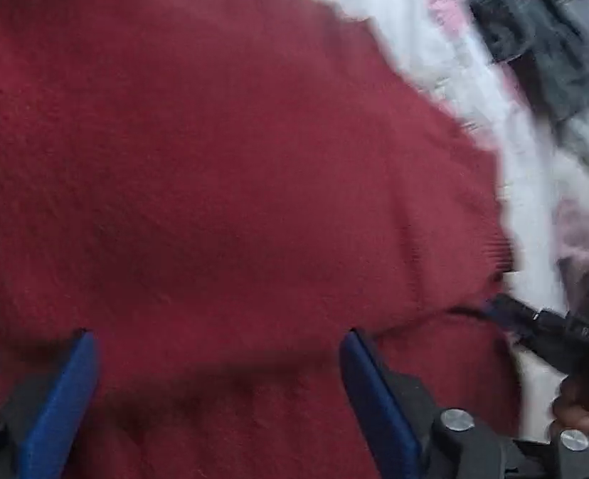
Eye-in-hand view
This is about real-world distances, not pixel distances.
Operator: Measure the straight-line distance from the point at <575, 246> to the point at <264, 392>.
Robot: The actual distance between the point at <575, 246> and the point at <264, 392> is close to 0.735 m.
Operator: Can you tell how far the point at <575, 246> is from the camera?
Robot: Measured from the camera, the point at <575, 246> is 0.674 m away.
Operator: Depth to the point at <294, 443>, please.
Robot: Along the camera's viewing axis, the point at <294, 443> is 0.152 m out.
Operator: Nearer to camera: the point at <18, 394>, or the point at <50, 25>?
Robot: Comparing the point at <18, 394> with the point at <50, 25>, the nearer to the camera is the point at <18, 394>.
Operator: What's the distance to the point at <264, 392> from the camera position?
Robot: The point at <264, 392> has a depth from the camera of 0.151 m.
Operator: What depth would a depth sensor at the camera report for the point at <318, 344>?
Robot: The distance between the lens and the point at <318, 344> is 0.170 m.
